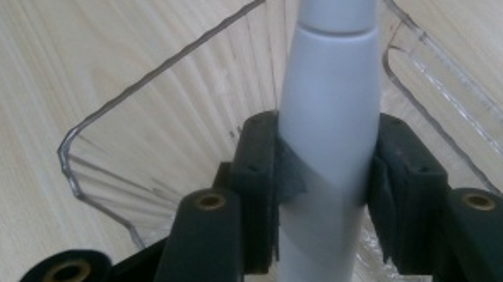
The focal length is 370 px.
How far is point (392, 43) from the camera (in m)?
0.23
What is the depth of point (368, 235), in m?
0.19
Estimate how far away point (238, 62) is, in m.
0.22
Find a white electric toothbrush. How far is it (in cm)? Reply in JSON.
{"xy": [331, 89], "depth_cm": 7.6}
